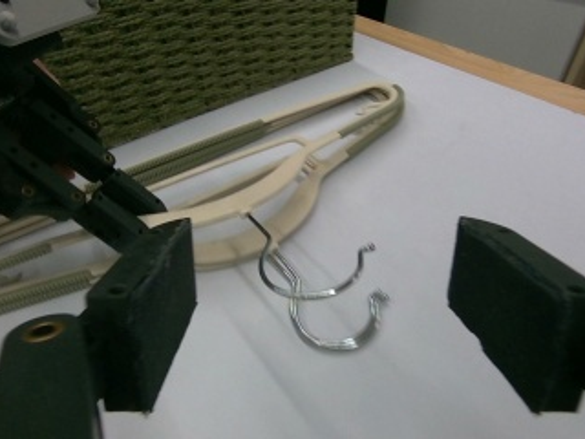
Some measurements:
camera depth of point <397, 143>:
0.336 m
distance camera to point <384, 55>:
0.464 m
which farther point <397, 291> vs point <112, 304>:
point <397, 291>
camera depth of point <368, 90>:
0.394 m
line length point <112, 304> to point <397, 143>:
0.304 m
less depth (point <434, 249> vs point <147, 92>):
point <434, 249>
